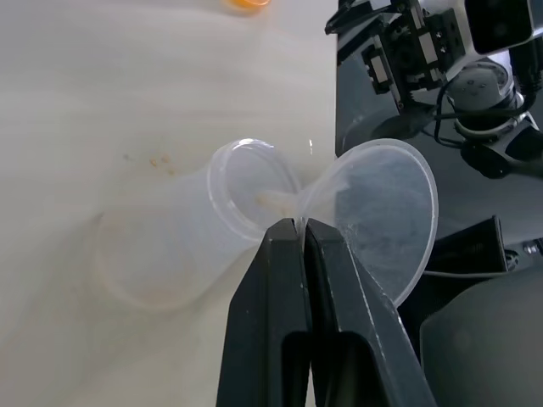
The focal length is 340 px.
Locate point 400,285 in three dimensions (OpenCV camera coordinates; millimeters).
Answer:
(50, 31, 128)

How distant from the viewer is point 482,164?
1.296 feet

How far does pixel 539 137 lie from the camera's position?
0.34 metres

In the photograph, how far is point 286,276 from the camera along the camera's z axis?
0.07m

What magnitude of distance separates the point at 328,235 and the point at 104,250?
0.19 m

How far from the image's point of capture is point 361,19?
10.16 inches

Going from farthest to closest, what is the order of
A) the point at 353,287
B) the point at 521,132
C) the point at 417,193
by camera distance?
the point at 521,132 → the point at 417,193 → the point at 353,287

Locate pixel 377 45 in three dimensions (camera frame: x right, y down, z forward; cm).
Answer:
(8.1, -12.2, 25.3)

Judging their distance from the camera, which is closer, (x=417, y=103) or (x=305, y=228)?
(x=305, y=228)

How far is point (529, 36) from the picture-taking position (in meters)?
0.20

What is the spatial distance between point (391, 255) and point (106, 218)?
187mm

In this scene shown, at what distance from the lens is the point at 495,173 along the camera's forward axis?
0.39 m

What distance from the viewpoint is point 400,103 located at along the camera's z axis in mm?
260

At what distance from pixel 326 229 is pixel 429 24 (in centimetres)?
21.4

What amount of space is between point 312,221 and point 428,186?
6.0 centimetres

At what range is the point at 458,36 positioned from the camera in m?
0.22

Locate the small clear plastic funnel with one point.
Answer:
[382, 217]

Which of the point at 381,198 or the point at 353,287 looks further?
the point at 381,198
